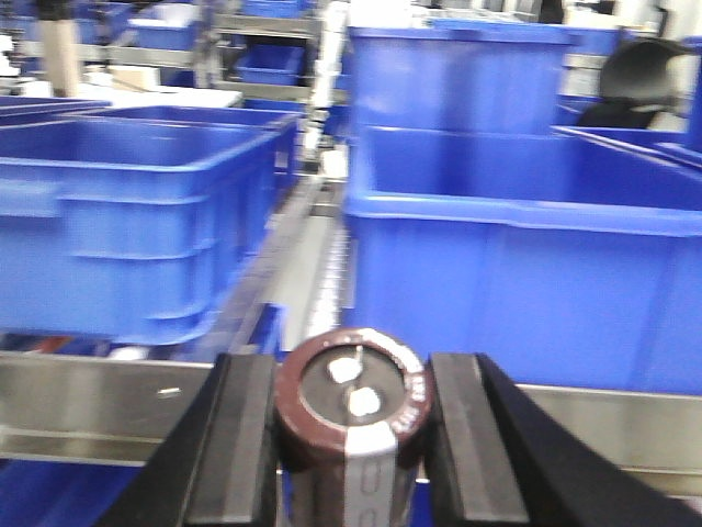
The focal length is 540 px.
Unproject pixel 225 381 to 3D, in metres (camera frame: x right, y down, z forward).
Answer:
(-0.022, 0.025, 0.098)

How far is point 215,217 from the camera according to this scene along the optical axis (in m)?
0.54

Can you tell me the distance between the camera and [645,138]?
0.91 meters

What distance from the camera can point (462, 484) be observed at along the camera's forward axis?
0.261 ft

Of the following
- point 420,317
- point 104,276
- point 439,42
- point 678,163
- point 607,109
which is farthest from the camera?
point 607,109

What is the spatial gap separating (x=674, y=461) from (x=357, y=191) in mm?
344

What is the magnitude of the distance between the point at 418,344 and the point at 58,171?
1.063ft

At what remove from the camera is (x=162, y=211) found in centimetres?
46.0

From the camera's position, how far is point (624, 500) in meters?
0.07

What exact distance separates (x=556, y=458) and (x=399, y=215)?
12.41 inches

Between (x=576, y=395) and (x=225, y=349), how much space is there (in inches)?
11.80

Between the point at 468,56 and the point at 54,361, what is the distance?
2.213ft

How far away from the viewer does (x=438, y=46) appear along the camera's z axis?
2.687 ft

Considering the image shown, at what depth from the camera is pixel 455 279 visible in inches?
16.28

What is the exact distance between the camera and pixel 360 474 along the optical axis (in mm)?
89

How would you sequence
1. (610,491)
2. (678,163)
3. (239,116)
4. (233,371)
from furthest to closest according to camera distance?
(239,116), (678,163), (233,371), (610,491)

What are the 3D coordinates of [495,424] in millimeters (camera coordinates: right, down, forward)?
(23, 29, 89)

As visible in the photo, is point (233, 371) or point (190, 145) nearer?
point (233, 371)

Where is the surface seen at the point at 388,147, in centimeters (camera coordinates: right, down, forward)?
(6.0, -15.1, 85.5)

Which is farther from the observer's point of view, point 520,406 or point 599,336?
point 599,336

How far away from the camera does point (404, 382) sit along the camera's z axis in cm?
9.8

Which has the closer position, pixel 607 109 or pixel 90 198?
pixel 90 198

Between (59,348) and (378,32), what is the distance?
0.60 metres
